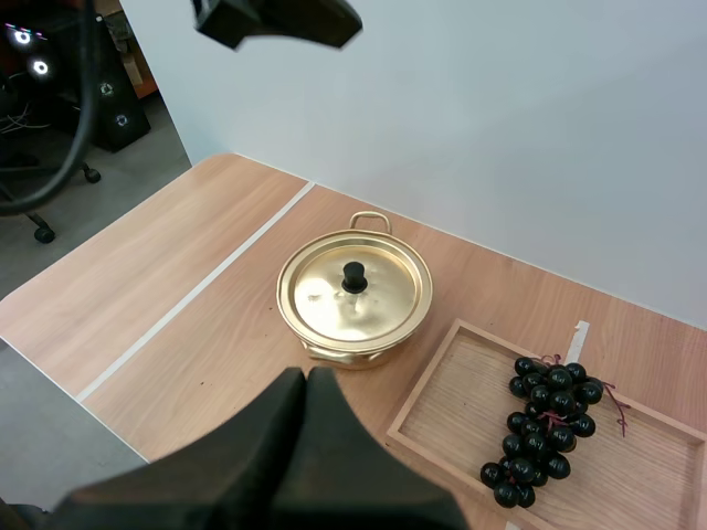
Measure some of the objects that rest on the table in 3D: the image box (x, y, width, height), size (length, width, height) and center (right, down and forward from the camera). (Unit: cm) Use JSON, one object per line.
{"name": "gold pot", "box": [277, 212, 156, 157], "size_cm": [16.2, 16.2, 10.0], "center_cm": [0.3, 4.0, 48.5]}

